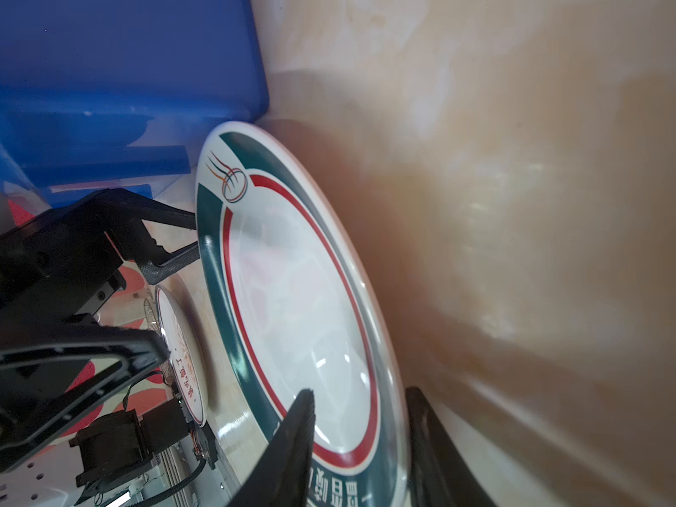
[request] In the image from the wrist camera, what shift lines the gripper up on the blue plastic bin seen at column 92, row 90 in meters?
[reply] left: 0.08m, up: 0.09m
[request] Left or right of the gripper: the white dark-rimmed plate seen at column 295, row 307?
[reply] left
